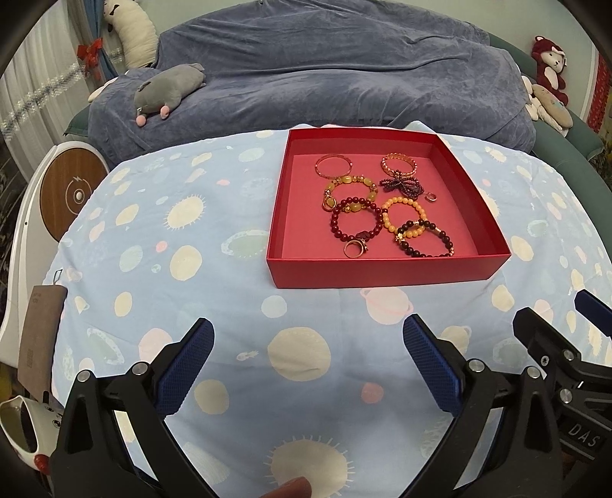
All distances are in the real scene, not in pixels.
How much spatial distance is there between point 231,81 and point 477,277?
50.05 inches

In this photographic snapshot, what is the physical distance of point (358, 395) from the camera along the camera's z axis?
163 millimetres

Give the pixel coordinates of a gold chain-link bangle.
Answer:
(399, 164)

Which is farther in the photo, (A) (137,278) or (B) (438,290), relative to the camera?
(A) (137,278)

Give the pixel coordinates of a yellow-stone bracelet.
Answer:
(346, 188)

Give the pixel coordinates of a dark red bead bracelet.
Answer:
[358, 222]

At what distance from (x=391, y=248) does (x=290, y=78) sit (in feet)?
3.116

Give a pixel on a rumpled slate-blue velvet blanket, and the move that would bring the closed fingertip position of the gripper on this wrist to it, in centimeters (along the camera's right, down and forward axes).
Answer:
(344,69), offset (18.7, -91.5, 77.1)

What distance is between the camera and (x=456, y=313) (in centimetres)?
19.4

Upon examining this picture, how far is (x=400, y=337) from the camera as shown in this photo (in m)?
0.189

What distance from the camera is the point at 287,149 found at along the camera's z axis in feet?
0.972

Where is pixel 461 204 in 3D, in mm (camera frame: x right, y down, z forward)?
(210, -60, 267)

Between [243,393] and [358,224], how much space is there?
0.703 ft

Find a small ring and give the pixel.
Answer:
(431, 197)

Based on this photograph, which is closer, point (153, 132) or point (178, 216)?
point (178, 216)

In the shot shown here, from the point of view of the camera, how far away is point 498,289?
0.201 meters

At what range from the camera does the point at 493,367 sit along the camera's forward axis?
0.507ft

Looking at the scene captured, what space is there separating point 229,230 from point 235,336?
0.131m

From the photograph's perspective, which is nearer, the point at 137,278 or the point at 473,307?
the point at 473,307

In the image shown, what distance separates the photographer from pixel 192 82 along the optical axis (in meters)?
0.837

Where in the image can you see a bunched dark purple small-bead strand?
[402, 186]

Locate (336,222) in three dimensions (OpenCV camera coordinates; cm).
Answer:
(3.3, -2.9, 26.3)

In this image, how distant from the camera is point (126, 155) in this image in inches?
31.74
